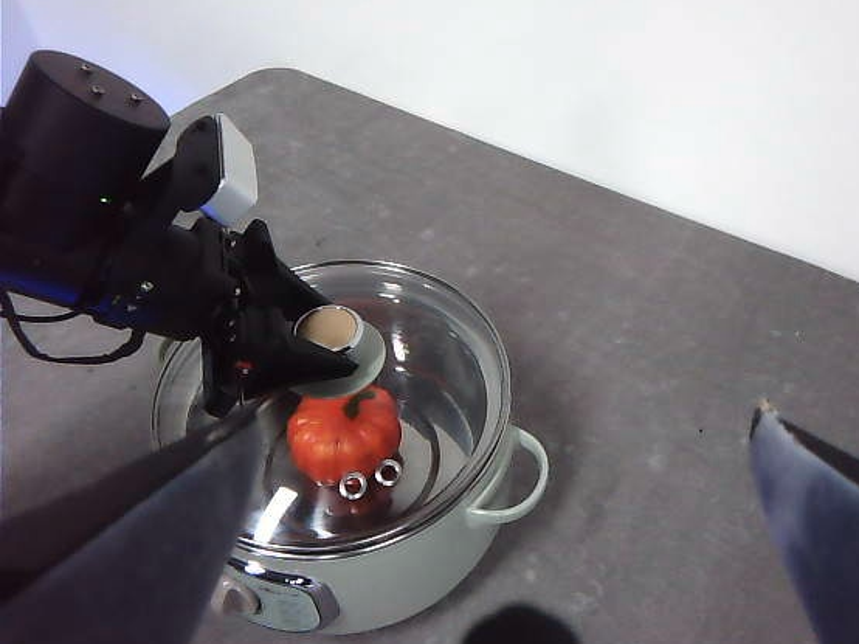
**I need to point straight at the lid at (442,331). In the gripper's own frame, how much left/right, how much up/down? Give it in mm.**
Left 51 millimetres and down 155 millimetres.

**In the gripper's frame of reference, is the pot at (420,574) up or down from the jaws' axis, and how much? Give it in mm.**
Down 259 millimetres.

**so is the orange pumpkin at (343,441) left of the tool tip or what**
Yes.

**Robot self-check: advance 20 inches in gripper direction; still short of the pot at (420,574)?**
No.

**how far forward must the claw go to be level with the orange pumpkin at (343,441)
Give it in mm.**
~302 millimetres.

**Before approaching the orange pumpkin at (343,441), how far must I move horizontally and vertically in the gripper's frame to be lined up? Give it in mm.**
Left 114 millimetres and down 202 millimetres.

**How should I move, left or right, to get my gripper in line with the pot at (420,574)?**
Left.

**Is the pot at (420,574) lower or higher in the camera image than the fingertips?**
Lower.

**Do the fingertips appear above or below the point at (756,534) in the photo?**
Above.

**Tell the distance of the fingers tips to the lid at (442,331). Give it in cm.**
~41.5 centimetres.

